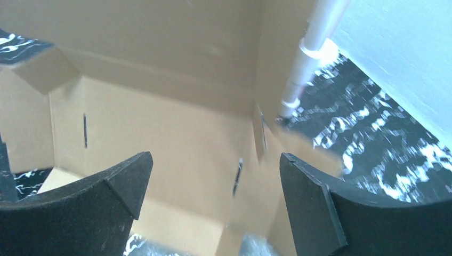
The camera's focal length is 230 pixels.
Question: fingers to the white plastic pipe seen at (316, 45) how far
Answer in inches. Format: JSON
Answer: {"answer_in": 8.4}

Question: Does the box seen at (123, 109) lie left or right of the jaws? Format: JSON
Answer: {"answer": "left"}

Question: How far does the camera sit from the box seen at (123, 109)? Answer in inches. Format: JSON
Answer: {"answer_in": 15.3}

